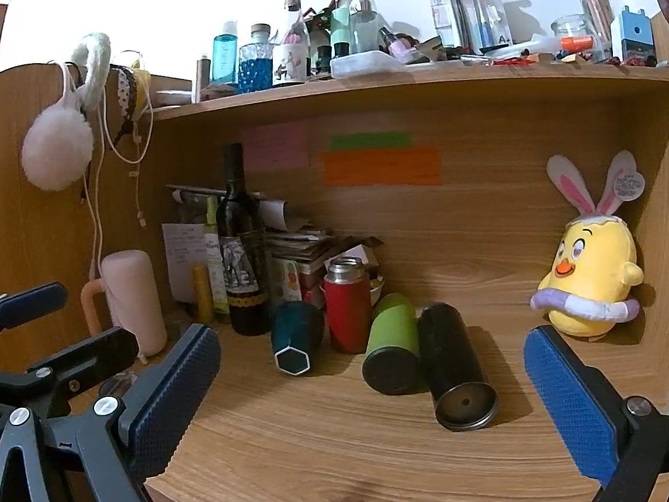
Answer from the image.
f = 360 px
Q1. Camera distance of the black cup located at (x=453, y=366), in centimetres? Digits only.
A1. 33.0

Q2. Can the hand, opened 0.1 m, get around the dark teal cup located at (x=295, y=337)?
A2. Yes.

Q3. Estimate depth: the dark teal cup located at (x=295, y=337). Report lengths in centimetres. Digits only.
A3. 42.1

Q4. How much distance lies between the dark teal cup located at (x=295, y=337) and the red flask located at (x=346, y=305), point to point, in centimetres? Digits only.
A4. 7.9

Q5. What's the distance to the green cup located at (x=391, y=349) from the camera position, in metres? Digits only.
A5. 0.369

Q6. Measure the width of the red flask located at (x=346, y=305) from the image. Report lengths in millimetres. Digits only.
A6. 60

